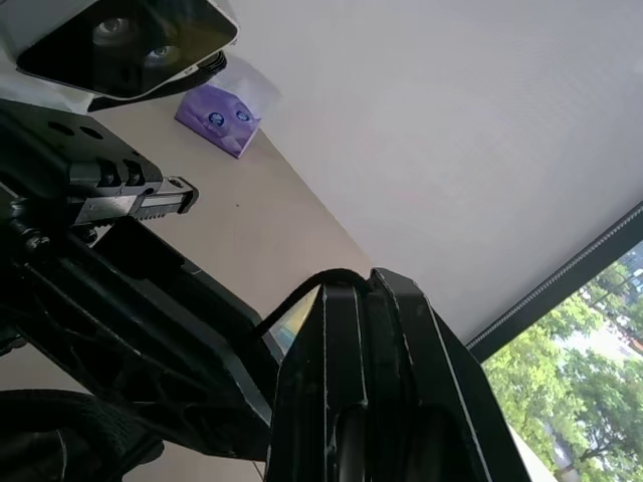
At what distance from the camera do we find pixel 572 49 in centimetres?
74.7

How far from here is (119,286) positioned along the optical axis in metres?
0.092

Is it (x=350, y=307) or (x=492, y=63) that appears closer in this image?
(x=350, y=307)

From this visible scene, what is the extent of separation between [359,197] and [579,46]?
50.5 cm

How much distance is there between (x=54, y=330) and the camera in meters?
0.092

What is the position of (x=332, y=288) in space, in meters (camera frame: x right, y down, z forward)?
(0.003, 0.010, 0.083)

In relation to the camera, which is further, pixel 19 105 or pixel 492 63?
pixel 492 63

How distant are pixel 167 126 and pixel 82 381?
516 mm

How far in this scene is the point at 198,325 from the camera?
93mm

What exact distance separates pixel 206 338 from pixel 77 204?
0.049 m

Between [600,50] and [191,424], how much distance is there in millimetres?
964

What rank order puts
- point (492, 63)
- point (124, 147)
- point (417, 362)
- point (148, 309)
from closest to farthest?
point (417, 362) → point (148, 309) → point (124, 147) → point (492, 63)

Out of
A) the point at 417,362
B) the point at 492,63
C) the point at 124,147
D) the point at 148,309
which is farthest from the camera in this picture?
the point at 492,63

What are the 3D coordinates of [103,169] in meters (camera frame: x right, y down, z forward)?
(-0.058, -0.020, 0.108)

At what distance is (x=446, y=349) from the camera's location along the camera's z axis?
0.223 ft

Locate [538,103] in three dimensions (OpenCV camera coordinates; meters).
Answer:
(0.450, -0.280, 0.794)

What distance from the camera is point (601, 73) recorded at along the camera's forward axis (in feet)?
2.526

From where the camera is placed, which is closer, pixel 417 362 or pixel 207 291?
pixel 417 362

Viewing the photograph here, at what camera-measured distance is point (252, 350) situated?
89 millimetres

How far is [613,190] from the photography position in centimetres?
87.8

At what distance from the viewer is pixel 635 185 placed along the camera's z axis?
872mm

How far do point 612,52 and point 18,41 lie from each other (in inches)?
38.35

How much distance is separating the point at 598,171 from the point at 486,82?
1.105ft
